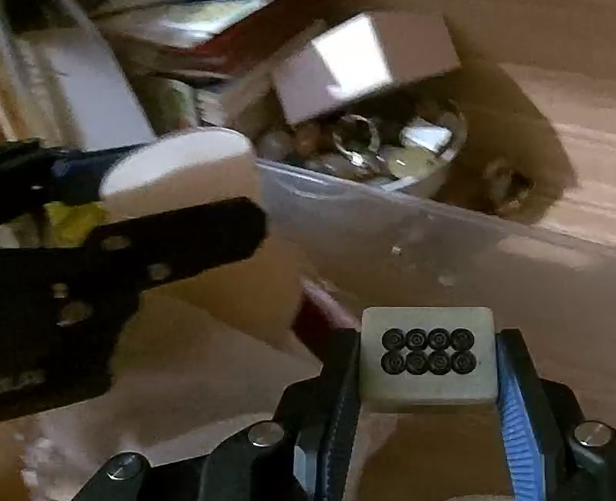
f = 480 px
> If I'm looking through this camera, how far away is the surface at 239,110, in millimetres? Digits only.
239
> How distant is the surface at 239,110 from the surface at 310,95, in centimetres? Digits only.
3.8
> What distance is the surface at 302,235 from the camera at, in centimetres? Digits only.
25.0
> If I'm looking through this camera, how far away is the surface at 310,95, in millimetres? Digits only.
229
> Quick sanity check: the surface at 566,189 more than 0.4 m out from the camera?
no
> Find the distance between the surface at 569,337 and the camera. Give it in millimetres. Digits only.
176
